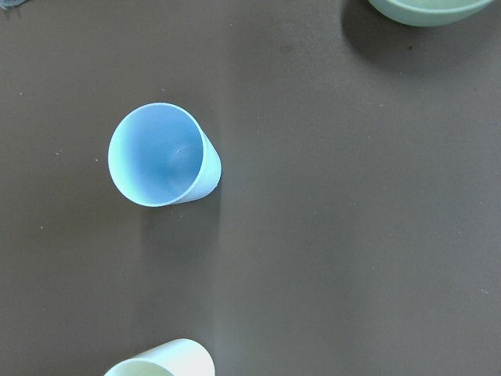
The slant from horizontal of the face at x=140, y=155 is 85 deg.
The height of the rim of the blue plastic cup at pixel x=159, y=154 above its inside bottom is 82 mm.
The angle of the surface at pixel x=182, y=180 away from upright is 88 deg.
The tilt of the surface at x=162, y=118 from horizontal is 82 deg.
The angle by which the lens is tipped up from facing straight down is 12 deg.
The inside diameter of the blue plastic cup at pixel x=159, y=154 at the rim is 70 mm.
